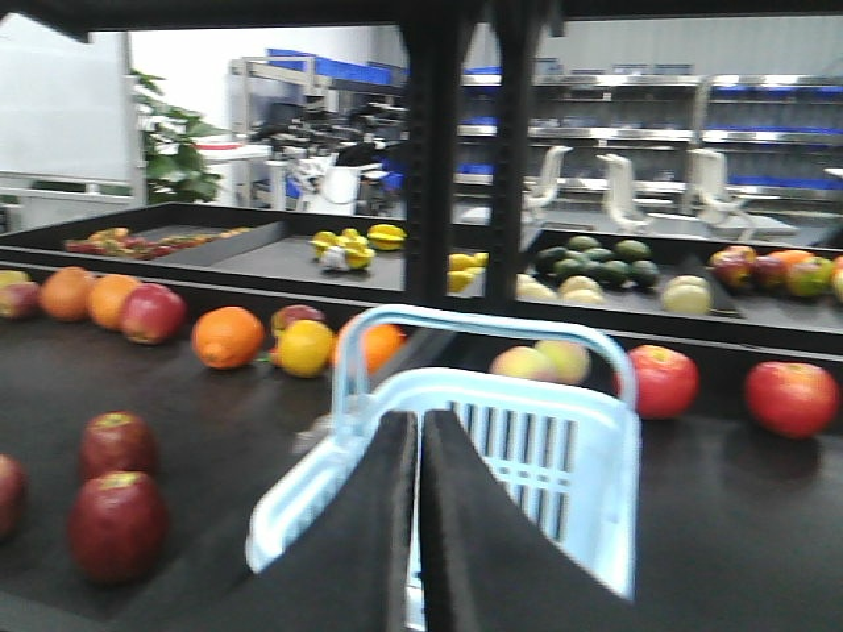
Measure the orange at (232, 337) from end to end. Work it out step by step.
Physical size ≈ 9.9 cm
Edge pixels: (191, 337), (264, 337)
Apparent size = 264 - 191 = 73 px
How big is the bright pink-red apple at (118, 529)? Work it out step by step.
Physical size ≈ 8.1 cm
Edge pixels: (118, 472), (118, 582)
Apparent size = 582 - 472 = 110 px
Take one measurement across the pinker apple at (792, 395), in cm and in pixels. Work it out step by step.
Physical size ≈ 8.8 cm
Edge pixels: (792, 362), (792, 437)
Apparent size = 437 - 362 = 75 px
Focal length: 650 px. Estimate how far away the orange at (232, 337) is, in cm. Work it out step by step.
Distance from the camera = focal length × physical size / apparent size = 650 × 9.9 / 73 = 88.2 cm
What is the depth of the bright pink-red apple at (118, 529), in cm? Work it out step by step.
Distance from the camera = focal length × physical size / apparent size = 650 × 8.1 / 110 = 47.9 cm
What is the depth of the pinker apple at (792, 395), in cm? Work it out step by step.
Distance from the camera = focal length × physical size / apparent size = 650 × 8.8 / 75 = 76.3 cm
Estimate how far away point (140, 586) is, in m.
0.511
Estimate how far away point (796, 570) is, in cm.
55.2
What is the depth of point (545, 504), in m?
0.542
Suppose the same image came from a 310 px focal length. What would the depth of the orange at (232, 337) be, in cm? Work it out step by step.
Distance from the camera = focal length × physical size / apparent size = 310 × 9.9 / 73 = 42.0 cm
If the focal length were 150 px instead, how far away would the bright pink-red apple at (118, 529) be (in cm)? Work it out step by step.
Distance from the camera = focal length × physical size / apparent size = 150 × 8.1 / 110 = 11.0 cm
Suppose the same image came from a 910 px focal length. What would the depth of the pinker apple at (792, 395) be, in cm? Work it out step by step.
Distance from the camera = focal length × physical size / apparent size = 910 × 8.8 / 75 = 106.8 cm
